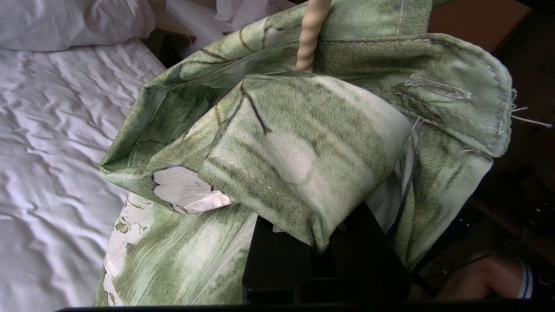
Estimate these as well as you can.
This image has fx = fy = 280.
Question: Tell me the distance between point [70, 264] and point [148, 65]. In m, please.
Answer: Approx. 0.706m

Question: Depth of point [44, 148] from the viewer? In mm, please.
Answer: Approx. 494mm

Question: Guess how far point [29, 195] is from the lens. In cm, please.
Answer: Approx. 41.8cm

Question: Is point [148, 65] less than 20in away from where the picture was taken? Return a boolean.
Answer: False

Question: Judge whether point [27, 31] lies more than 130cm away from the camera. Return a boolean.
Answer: False

